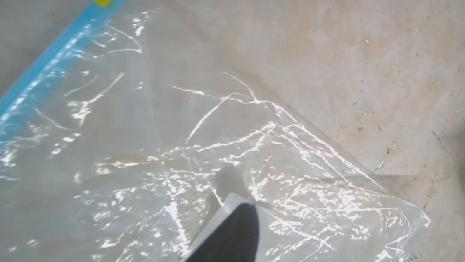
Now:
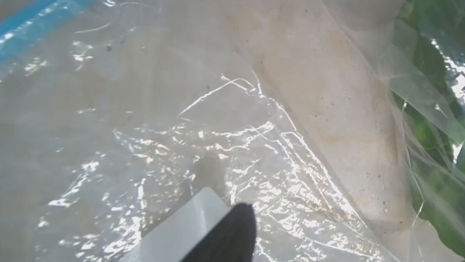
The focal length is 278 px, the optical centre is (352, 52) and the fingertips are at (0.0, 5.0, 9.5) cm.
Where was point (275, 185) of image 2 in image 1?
[290, 174]
